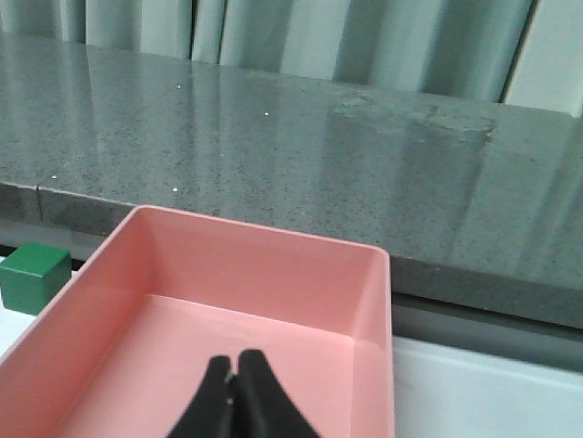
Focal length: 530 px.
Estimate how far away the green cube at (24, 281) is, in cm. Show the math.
Real span ≈ 7.3 cm
Opposite edges: (3, 303), (58, 248)
Span in the image = sqrt((58 - 3)^2 + (303 - 248)^2) = 78 px
Depth = focal length * real span / span in the image = 530 * 7.3 / 78 = 49.6 cm
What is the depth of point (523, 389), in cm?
49.0
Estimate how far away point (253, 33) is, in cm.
106.4
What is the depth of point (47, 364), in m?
0.373
